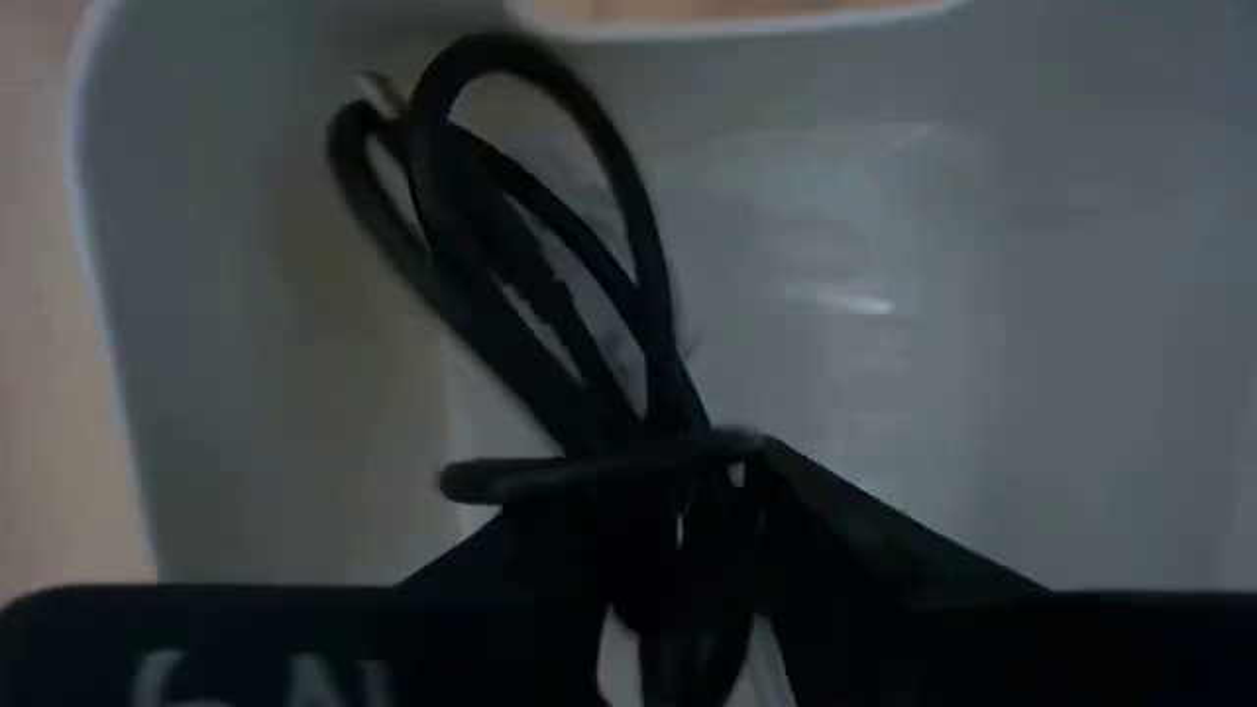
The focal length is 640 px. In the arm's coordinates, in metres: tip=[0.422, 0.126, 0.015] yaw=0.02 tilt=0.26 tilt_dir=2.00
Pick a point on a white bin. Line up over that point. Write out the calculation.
White bin: at (953, 185)
Spot straight below the gripper: (692, 470)
Offset right in the image ≈ 0.047 m
Offset up in the image ≈ 0.049 m
Image right, in the arm's axes = (cos(yaw), sin(yaw)) = (cos(0.02), sin(0.02)) = (1.000, 0.020)
Image up, in the arm's axes = (-sin(yaw), cos(yaw)) = (-0.020, 1.000)
Move = offset right × image right + offset up × image up = 0.047 × (1.000, 0.020) + 0.049 × (-0.020, 1.000) = (0.046, 0.050) m
New position = tip + move = (0.422, 0.126) + (0.046, 0.050) = (0.468, 0.176) m
Length of the move = √(0.046² + 0.050²) = 0.068 m
Lined up already (within 0.02 m)? 0.068 ≥ 0.02, so no
